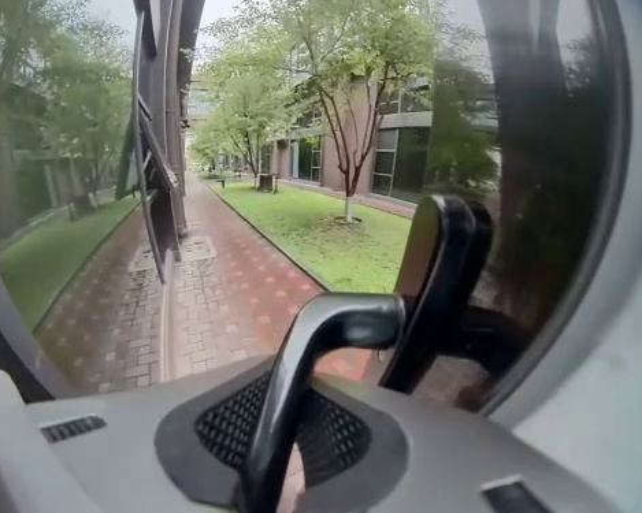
> what's the real distance the surface at 321,261 to the surface at 271,231
A: 1.3 meters B: 2.0 meters
A
> What's the distance from my viewpoint to the surface at 174,122?
A: 2.0 meters B: 1.0 meters C: 4.3 meters
A
> How far is the surface at 230,261 from the surface at 174,122?
A: 1.0 meters B: 2.1 meters
B
> nearer the camera? the surface at 279,283 or the surface at 230,261
A: the surface at 230,261 B: the surface at 279,283
B
> How far off is the surface at 425,138 from whoever took this picture?
A: 1.4 meters B: 2.7 meters C: 11.2 meters D: 5.5 meters
D
> distance camera the surface at 271,231
A: 3.5 meters B: 6.1 meters
A
